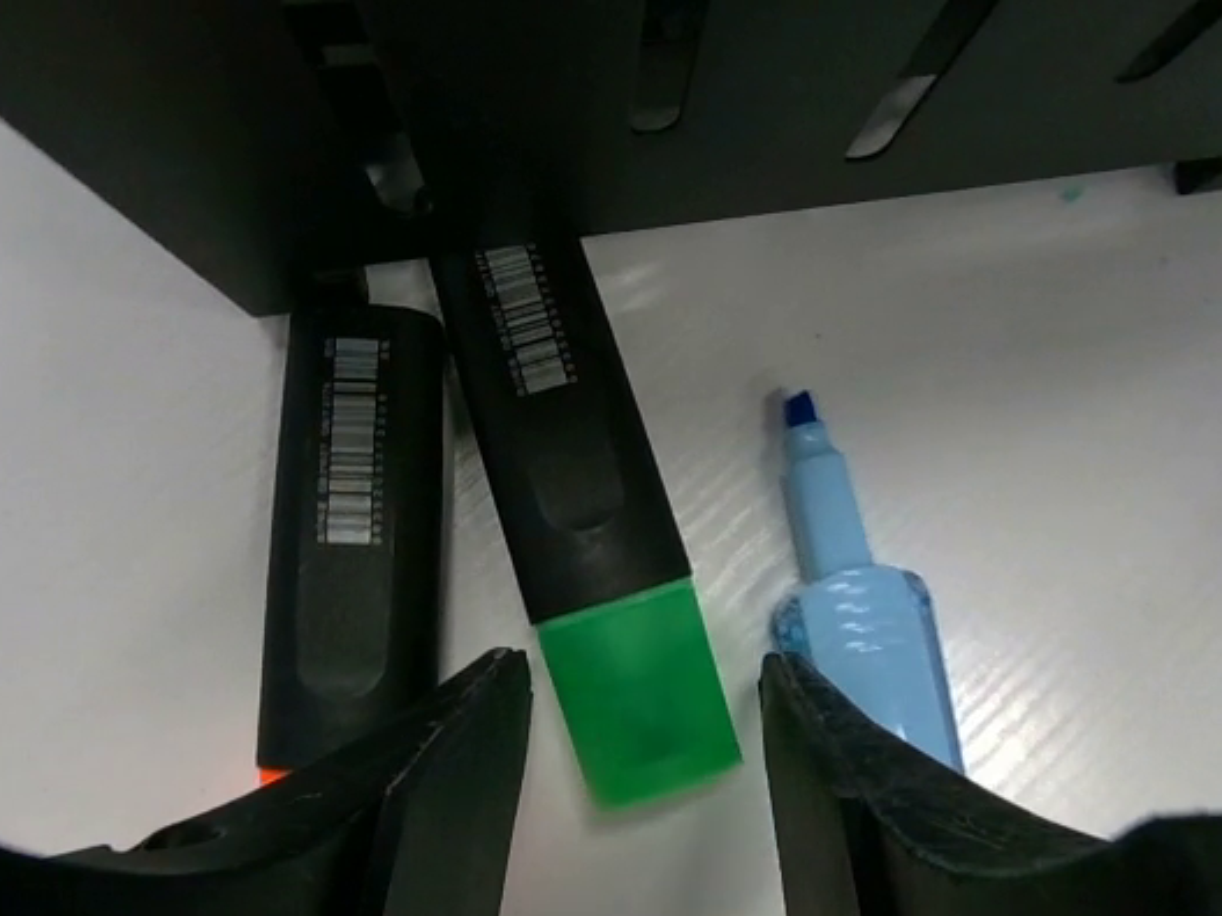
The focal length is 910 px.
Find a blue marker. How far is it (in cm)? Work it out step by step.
Position in the image: (859, 620)
Edges: (776, 644), (901, 568)
Apparent span = √((901 - 776)² + (644 - 568)²) = 146 px
Physical span ≈ 2.5 cm
Depth = focal length × physical span / apparent span = 910 × 2.5 / 146 = 15.6 cm
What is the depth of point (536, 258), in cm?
14.4
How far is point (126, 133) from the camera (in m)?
0.089
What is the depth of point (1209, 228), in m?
0.172
